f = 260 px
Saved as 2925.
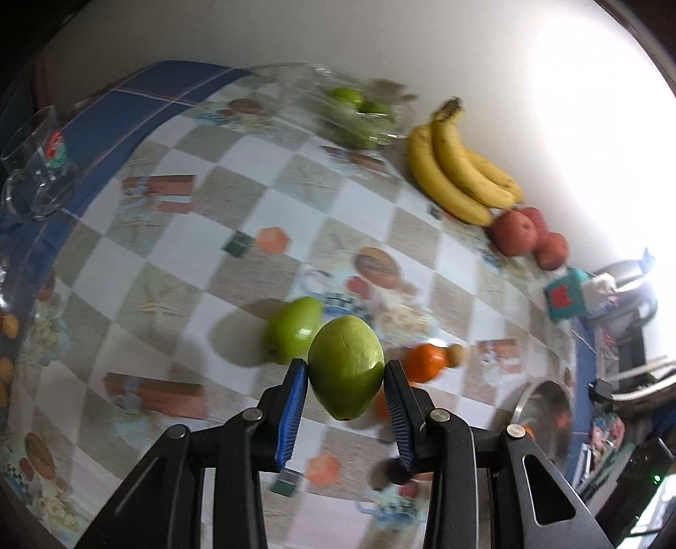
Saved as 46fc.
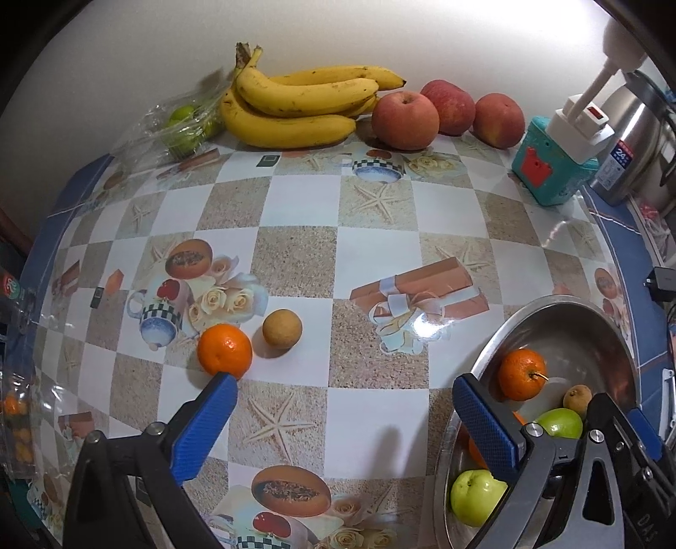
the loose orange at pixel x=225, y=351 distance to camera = 14.0 cm.
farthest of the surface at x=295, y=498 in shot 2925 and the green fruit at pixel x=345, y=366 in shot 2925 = The surface at x=295, y=498 in shot 2925.
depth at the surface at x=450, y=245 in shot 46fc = 19.7 cm.
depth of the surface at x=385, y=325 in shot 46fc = 17.4 cm.
